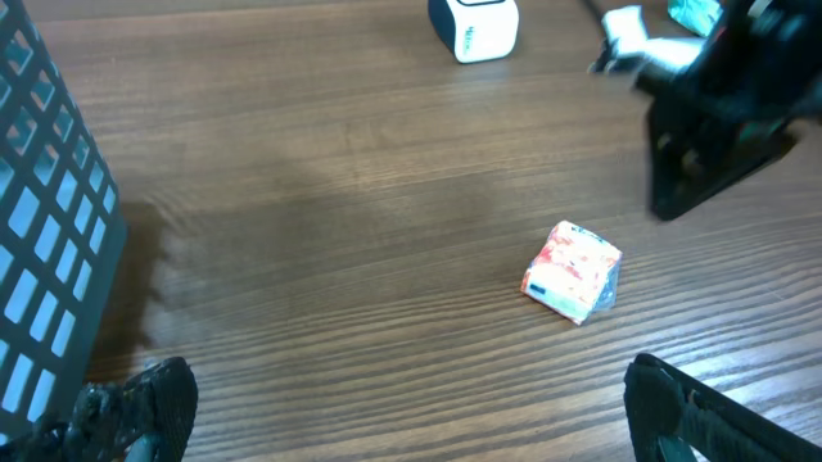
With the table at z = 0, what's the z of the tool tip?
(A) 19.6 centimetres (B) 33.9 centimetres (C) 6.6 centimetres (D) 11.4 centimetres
(A)
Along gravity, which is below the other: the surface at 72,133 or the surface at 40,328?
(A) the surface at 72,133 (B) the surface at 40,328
(B)
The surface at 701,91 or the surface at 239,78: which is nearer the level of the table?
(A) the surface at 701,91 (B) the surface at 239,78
(B)
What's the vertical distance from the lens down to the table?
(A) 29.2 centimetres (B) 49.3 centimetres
(A)
